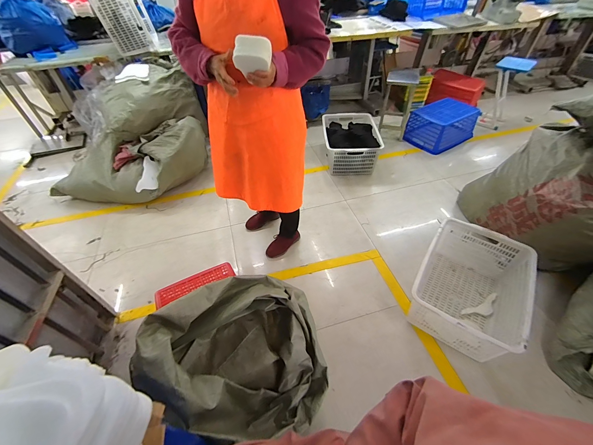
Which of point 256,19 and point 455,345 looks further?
point 455,345

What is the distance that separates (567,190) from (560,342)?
616 millimetres

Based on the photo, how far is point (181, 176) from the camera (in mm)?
1829

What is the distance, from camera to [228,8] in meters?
0.808

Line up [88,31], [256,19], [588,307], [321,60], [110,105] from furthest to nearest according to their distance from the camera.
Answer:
[88,31]
[110,105]
[588,307]
[321,60]
[256,19]

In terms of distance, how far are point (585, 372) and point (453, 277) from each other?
54.8cm

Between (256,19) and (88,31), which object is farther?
(88,31)

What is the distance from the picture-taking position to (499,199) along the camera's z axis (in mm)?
1363

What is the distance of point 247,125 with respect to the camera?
3.221 feet

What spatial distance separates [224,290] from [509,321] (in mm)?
1165

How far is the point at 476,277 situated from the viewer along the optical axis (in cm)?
136.6

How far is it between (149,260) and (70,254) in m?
0.437

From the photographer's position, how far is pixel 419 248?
1.471 m

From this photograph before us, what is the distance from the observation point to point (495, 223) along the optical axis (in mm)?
1384

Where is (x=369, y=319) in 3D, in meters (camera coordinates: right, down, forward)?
(0.343, 0.453, 1.250)

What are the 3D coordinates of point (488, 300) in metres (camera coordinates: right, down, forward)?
(0.915, 0.373, 1.274)

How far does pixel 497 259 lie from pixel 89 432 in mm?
1602

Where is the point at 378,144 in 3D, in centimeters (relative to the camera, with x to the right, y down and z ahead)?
(56.5, -53.6, 183.8)

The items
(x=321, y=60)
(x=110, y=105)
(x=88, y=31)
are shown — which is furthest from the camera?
(x=88, y=31)

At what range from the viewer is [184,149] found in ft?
5.654

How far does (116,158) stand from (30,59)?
913mm

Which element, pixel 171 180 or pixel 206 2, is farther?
pixel 171 180

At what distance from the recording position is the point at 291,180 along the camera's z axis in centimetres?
111.0
